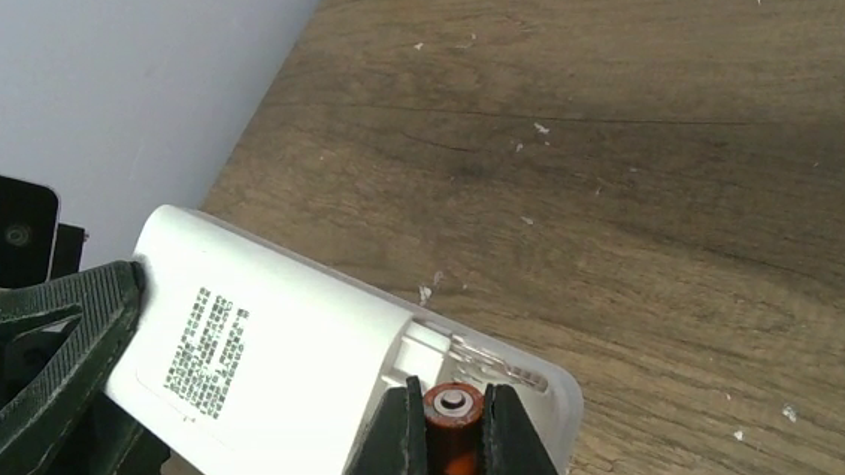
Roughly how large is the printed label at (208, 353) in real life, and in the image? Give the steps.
Physical size: about 2.5 cm
Opposite edges: (190, 403), (228, 301)
Apparent size = sqrt((228 - 190)^2 + (403 - 301)^2) = 109 px
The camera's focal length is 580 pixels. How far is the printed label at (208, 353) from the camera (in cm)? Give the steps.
Depth = focal length * physical size / apparent size = 580 * 2.5 / 109 = 13.3 cm
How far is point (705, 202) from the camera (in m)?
0.318
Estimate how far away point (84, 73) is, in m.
0.577
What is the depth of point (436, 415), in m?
0.086
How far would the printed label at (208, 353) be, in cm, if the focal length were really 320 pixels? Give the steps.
Depth = focal length * physical size / apparent size = 320 * 2.5 / 109 = 7.3 cm
